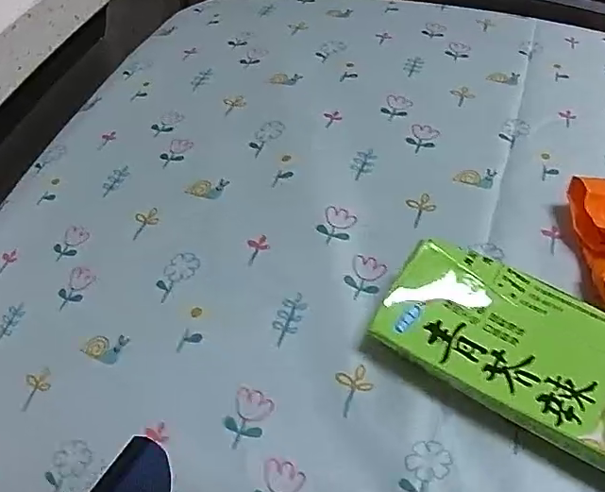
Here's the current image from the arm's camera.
**Say whether the point at <448, 283> sits closer to the lens than the point at <295, 214> does.**
yes

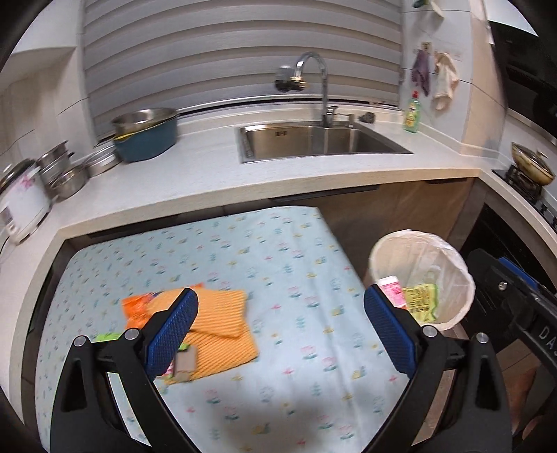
**Say whether the point at <131, 179> sits closer to the lens than the point at <422, 192> does.**
yes

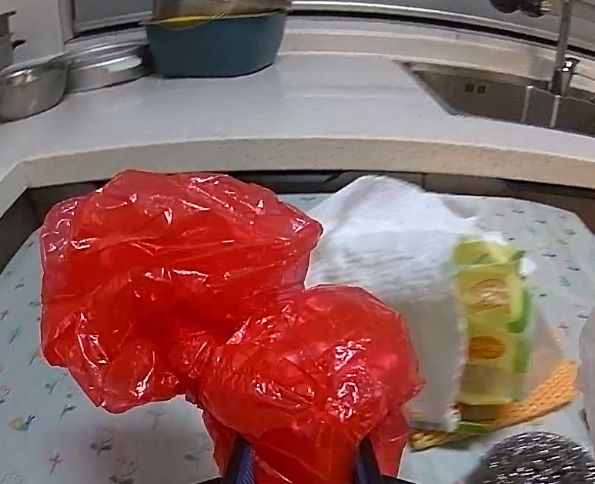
**Say whether the point at <312, 294> sits closer to the lens than the point at <309, 5> does.**
yes

